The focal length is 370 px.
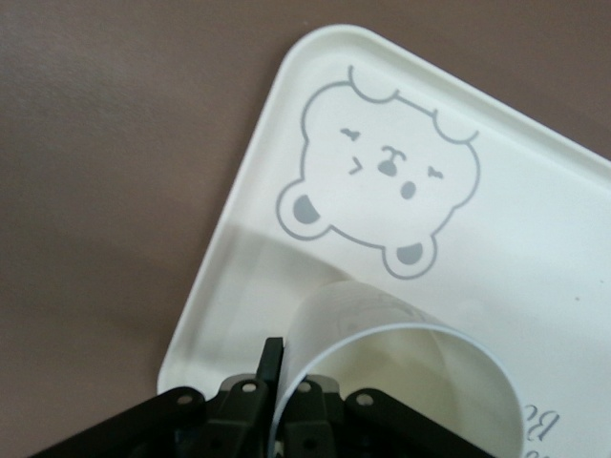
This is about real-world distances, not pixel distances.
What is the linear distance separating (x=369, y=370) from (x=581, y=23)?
8.63 inches

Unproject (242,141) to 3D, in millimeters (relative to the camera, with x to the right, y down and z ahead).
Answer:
(-33, -45, 184)

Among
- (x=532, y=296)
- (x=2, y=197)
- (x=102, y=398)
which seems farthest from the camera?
(x=532, y=296)

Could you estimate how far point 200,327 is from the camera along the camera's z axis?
190mm

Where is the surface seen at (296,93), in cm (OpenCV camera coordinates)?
(-0.6, -6.8, 18.0)

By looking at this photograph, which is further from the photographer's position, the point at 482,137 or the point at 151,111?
the point at 482,137

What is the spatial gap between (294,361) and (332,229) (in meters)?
0.08

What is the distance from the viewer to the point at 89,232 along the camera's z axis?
0.589 ft

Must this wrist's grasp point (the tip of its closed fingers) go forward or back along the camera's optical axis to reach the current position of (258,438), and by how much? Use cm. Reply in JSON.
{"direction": "back", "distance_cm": 6.2}

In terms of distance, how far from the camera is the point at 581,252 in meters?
0.22

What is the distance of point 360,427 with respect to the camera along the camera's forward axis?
0.10m

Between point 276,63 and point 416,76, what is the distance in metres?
0.07

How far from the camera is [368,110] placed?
0.19 meters

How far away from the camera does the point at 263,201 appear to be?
0.611 feet

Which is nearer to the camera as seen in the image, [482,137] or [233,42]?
[233,42]

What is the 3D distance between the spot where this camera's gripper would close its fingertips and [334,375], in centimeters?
4.0

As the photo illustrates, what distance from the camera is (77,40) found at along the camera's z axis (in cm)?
16.6

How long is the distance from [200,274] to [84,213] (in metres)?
0.06

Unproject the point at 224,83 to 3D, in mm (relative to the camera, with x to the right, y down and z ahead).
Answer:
(-40, -72, 178)

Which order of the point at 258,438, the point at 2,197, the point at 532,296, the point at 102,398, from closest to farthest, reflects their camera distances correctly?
the point at 258,438 → the point at 2,197 → the point at 102,398 → the point at 532,296

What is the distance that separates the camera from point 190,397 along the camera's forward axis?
112 millimetres

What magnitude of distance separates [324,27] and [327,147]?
58 millimetres

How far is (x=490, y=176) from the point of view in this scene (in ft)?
0.66

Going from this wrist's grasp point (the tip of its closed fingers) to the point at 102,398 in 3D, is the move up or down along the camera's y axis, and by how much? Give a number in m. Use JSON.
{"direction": "down", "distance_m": 0.025}

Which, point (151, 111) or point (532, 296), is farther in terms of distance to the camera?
point (532, 296)

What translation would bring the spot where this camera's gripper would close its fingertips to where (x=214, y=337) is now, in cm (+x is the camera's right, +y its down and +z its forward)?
(-3.9, -0.8, 2.8)

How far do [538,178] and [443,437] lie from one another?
0.17 m
